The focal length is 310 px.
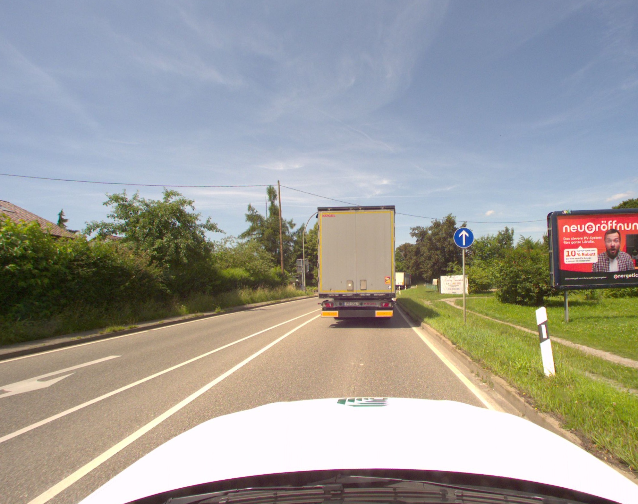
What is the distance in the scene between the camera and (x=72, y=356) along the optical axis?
7376 mm

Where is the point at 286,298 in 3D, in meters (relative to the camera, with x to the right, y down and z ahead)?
(-2.43, 3.73, 24.91)

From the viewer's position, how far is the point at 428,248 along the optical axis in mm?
33480

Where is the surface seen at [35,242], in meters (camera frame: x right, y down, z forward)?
(-7.98, -0.19, 10.07)

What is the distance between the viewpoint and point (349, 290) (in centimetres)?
1005

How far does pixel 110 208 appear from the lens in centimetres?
1709

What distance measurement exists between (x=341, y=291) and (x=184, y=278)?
10151mm

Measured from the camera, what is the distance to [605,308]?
13.3 meters

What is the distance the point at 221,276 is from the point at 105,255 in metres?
8.33

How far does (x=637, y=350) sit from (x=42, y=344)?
47.1 feet

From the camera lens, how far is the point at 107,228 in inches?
665

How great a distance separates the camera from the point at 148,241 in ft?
53.1

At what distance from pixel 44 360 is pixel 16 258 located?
3.96 meters

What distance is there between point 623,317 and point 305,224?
36.2m

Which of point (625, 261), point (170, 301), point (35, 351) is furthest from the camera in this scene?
point (170, 301)

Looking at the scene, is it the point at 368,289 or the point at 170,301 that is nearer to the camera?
the point at 368,289

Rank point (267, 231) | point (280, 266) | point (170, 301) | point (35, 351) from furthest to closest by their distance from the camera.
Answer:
point (267, 231), point (280, 266), point (170, 301), point (35, 351)

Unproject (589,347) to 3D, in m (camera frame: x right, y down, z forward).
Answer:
(6.97, 2.40, 7.02)

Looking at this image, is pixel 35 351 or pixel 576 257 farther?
pixel 576 257

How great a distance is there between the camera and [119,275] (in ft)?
41.8

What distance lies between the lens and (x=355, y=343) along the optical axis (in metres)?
7.57

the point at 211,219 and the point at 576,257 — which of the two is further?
the point at 211,219

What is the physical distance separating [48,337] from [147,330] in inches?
92.4
